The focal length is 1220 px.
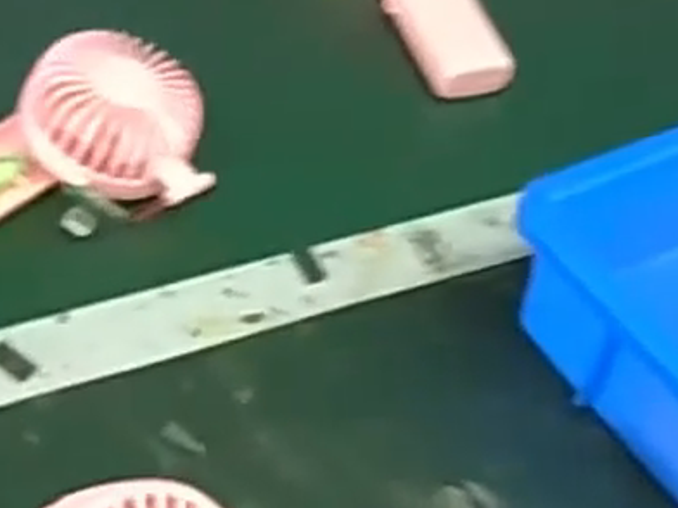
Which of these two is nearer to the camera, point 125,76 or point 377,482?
point 377,482

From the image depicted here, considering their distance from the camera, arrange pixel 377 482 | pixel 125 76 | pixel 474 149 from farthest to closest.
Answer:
pixel 474 149 → pixel 125 76 → pixel 377 482

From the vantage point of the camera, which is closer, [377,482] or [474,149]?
[377,482]

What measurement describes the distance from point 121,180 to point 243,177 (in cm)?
7.3

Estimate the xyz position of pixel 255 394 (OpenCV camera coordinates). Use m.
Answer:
(-0.037, 0.060, 0.527)

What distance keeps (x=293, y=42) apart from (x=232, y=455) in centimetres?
28.2

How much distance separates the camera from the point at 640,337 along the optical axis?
0.484 m

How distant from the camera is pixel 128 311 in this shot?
1.789 ft

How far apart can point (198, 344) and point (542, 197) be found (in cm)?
16.2

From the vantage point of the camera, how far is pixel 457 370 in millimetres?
555

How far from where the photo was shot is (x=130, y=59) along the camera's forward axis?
1.982 feet

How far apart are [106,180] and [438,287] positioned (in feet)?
0.544

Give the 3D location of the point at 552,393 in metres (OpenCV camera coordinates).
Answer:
(0.092, 0.060, 0.548)

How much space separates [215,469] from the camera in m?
0.502

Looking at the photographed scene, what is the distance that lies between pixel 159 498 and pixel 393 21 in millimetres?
404

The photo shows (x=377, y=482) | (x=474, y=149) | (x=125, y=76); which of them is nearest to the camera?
(x=377, y=482)

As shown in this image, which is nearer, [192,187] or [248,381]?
[248,381]

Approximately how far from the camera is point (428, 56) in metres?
0.684

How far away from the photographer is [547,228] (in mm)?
514

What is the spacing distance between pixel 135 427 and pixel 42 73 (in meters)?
0.191

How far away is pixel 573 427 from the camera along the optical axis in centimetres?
53.7

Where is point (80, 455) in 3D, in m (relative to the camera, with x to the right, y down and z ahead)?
(-0.105, 0.081, 0.488)

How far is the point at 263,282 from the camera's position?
56.7 cm
